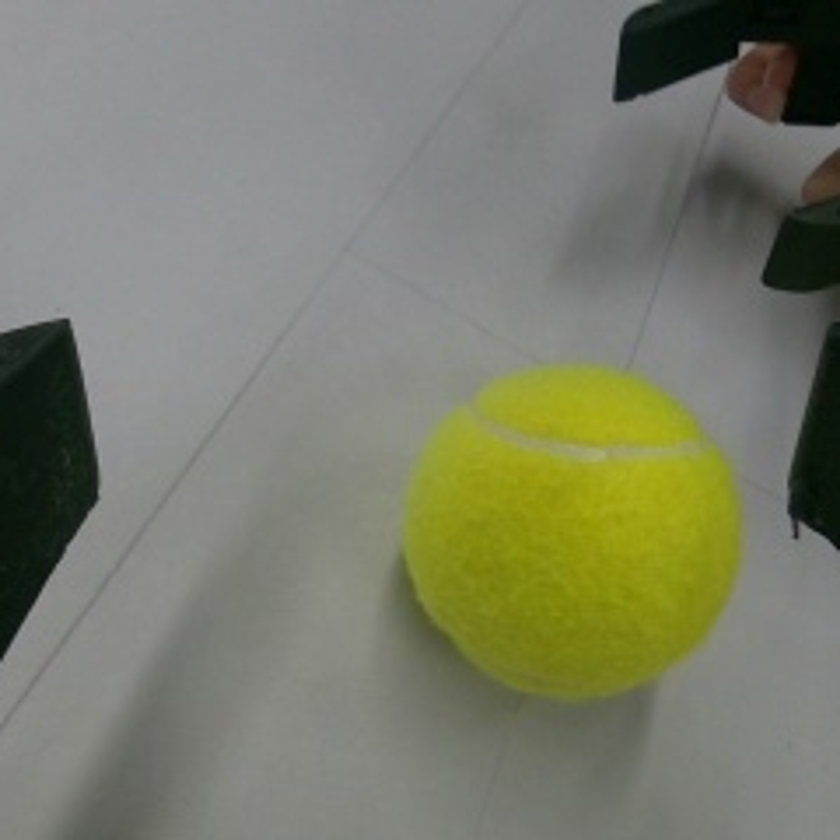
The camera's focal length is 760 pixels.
[request] Give me the width of the tennis ball, please. Report lengths in cm.
[reply] 6.3
[request] Give me the range from the camera to the tennis ball. Report lengths in cm.
[reply] 12.8
